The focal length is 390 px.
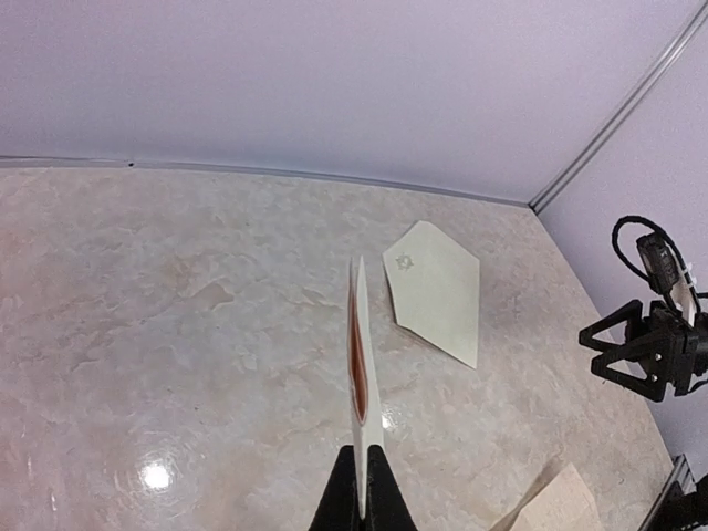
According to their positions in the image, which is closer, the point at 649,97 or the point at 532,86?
the point at 532,86

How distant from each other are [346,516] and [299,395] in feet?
1.001

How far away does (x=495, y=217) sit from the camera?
76.4 cm

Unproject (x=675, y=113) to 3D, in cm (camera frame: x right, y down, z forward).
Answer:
(71.3, -34.0, 61.8)

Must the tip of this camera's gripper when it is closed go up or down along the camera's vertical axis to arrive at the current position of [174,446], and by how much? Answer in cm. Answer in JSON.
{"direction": "down", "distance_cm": 9.6}

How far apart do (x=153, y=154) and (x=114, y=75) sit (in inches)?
4.99

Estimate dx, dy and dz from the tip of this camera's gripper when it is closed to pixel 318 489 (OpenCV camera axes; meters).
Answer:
(-0.034, 0.144, 0.208)

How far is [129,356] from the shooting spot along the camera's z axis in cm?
29.9

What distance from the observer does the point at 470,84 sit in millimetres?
552

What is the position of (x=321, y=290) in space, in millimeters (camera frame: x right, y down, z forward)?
(-39, 28, 445)

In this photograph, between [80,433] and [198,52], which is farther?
[198,52]

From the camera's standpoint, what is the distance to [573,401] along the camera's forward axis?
1.735 ft

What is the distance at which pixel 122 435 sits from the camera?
256mm

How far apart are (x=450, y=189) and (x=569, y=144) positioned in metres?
0.323

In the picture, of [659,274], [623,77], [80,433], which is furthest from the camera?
[623,77]

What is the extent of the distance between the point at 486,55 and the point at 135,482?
669 millimetres

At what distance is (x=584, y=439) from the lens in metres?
0.485

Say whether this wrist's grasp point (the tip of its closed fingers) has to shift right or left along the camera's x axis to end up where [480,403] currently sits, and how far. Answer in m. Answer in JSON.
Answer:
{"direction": "right", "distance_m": 0.153}

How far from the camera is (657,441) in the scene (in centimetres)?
57.4

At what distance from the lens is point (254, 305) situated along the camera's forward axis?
15.47 inches

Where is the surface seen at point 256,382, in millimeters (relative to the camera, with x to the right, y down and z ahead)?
(-91, 107, 343)

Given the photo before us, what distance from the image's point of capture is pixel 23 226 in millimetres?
308

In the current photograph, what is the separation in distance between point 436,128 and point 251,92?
31.1cm

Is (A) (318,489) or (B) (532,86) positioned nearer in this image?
(A) (318,489)

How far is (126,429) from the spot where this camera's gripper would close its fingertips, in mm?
263

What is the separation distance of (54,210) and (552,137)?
2.886ft

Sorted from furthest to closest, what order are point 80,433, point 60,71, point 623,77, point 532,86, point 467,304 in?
point 623,77 → point 532,86 → point 467,304 → point 60,71 → point 80,433
